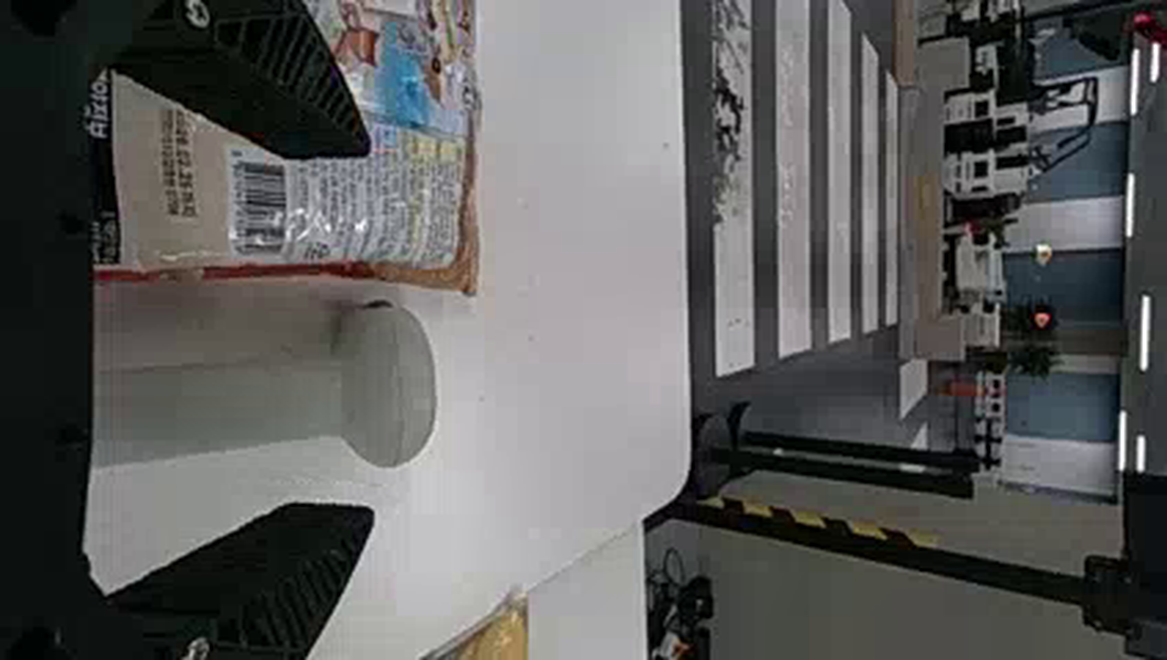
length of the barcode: 31mm
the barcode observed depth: 205mm
